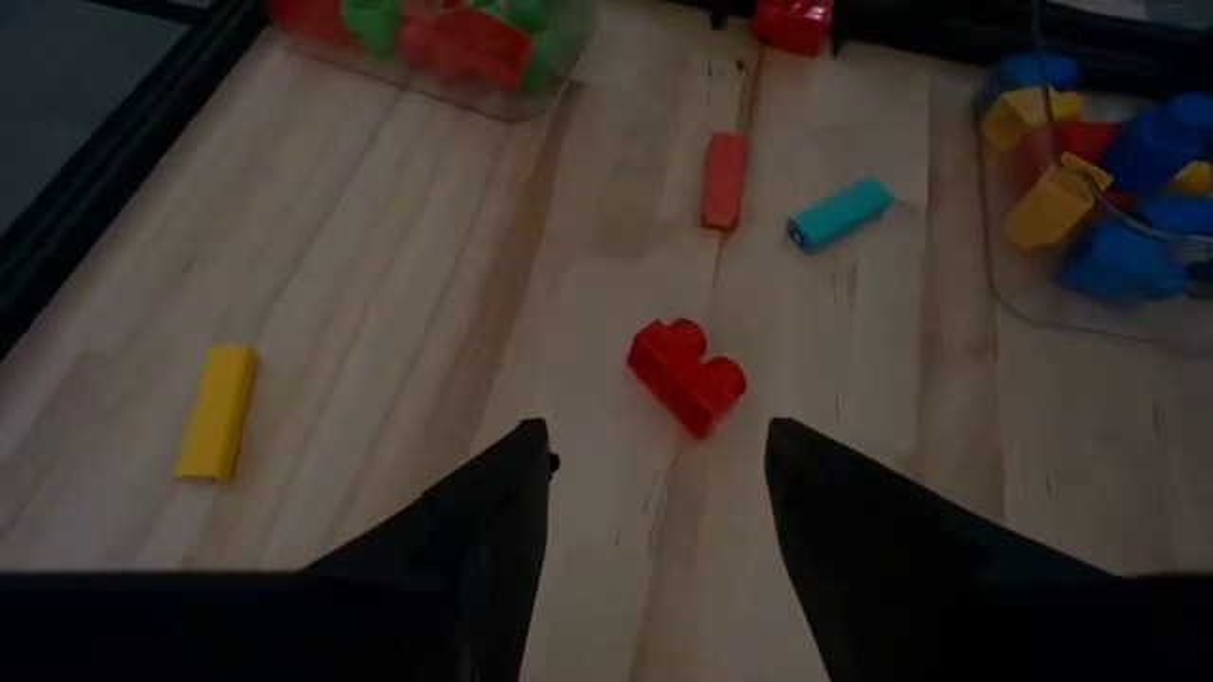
Sweeping the red block at pixel (696, 387) farther from the long yellow block at pixel (220, 406): fingers go on which side of the red block at pixel (696, 387), left or right, in the camera view?
Answer:
left
In a pixel editor, which arrow, right or left, would you hold to drag a marker placed on the red block at pixel (696, 387) over to the long yellow block at pixel (220, 406)?
Answer:
left
